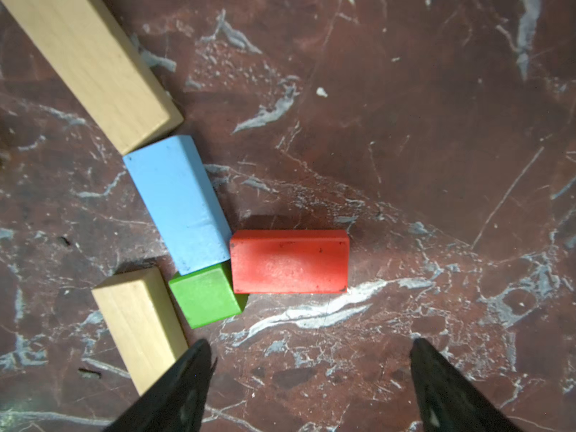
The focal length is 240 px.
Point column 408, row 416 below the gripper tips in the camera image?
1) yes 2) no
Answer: 1
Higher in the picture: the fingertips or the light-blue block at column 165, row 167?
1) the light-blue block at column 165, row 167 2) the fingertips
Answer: 1
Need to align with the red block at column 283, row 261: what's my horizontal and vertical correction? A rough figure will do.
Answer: Left: 15 millimetres, up: 10 millimetres
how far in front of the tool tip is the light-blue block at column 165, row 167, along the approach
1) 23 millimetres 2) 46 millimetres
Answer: 2
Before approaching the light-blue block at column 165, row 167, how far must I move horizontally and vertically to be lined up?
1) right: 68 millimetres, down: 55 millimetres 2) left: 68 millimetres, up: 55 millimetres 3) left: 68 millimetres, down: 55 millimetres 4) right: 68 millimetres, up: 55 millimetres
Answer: 2
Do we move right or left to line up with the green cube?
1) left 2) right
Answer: 1
